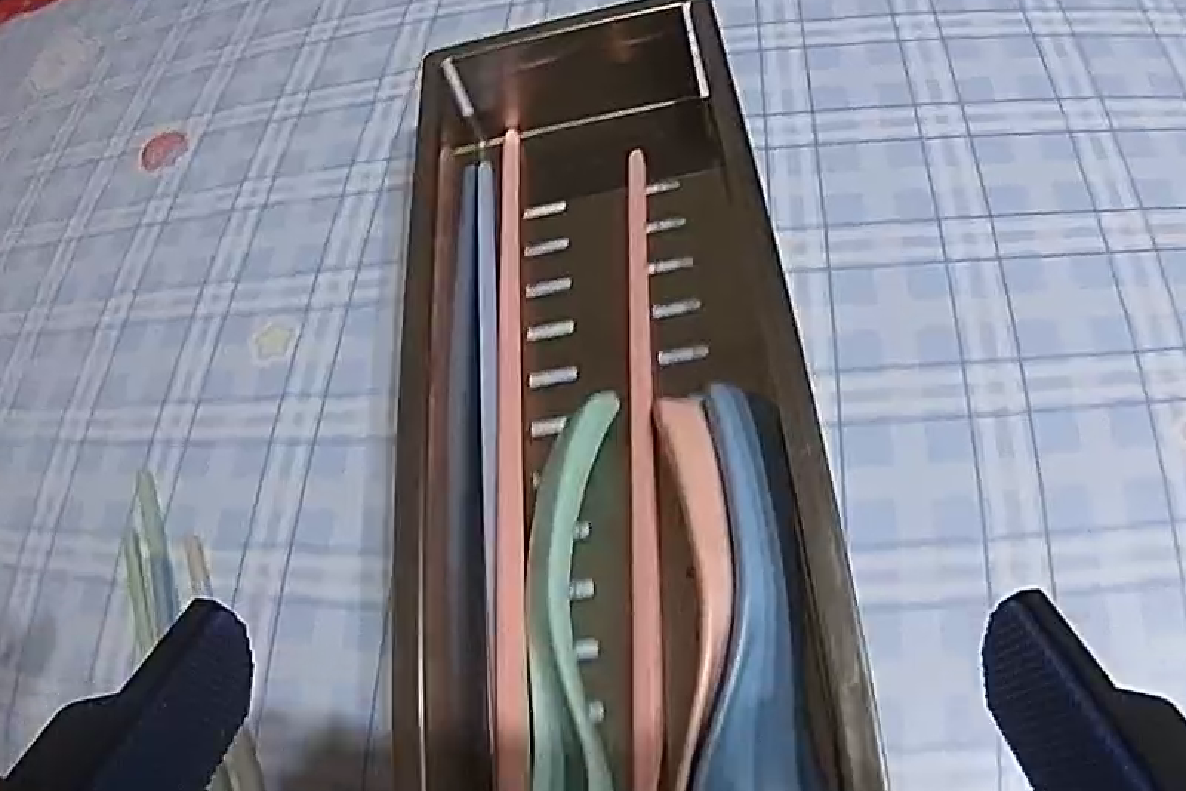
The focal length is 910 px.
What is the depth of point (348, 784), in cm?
20.5
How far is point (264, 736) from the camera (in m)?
0.216
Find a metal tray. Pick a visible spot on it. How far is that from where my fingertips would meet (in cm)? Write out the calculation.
Where the fingertips would meet: pixel (619, 592), depth ≈ 12.9 cm
Metal tray: pixel (619, 80), depth ≈ 30.2 cm
Ahead = object depth - fingertip depth = 30.2 - 12.9 = 17.3 cm
Right of the fingertips ≈ 0.2 cm
Down from the fingertips ≈ -12.5 cm
Straight-line distance = √(ahead² + right² + down²) = √(17.3² + 0.2² + (-12.5)²) = 21.3 cm
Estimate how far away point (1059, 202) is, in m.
0.254
